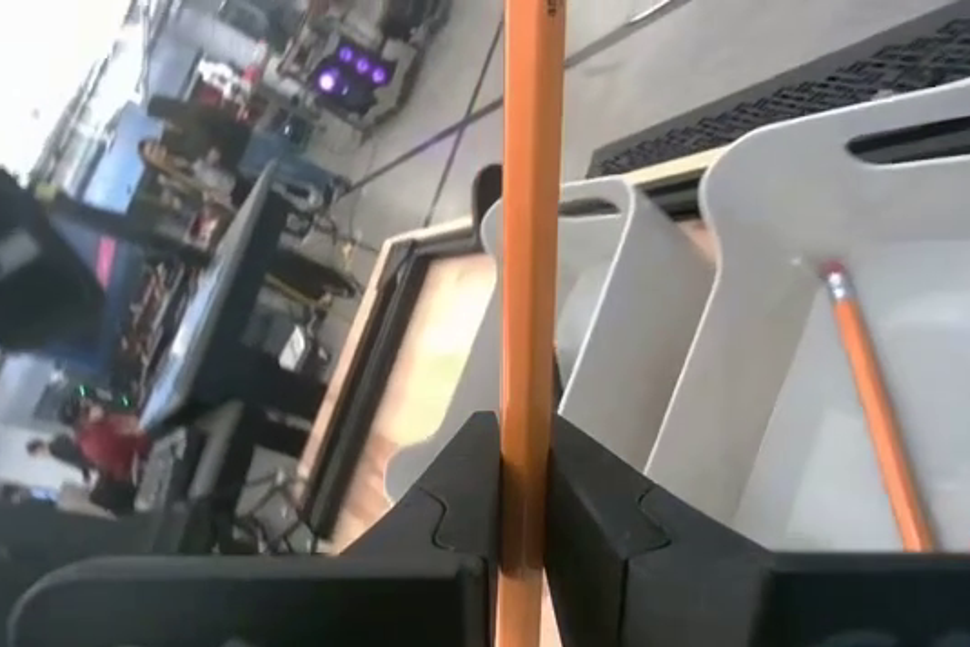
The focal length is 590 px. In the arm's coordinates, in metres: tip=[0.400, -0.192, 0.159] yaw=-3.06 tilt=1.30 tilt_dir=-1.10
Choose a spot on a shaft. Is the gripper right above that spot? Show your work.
Shaft: pixel (531, 364)
Where the gripper would land: (927, 612)
Gap right in the picture ≈ 0.023 m, after correcting for the viewing angle (in raw pixels, the point is left of the landing spot)
Gap up in the picture ≈ -0.007 m, after correcting for the viewing angle (in raw pixels, the point is above the landing spot)
Picture right, in the arm's axes = (cos(yaw), sin(yaw)) = (cos(-3.06), sin(-3.06)) = (-0.997, -0.082)
Picture up, in the arm's axes = (-sin(yaw), cos(yaw)) = (0.082, -0.997)
Move = gap right * picture right + gap up * picture up = 0.023 * (-0.997, -0.082) + (-0.007) * (0.082, -0.997) = (-0.024, 0.005) m
New position = tip + move = (0.400, -0.192) + (-0.024, 0.005) = (0.376, -0.187) m
Length of the move = sqrt((-0.024)^2 + 0.005^2) = 0.025 m
Lined up (within 0.02 m)? 0.025 >= 0.02, so no
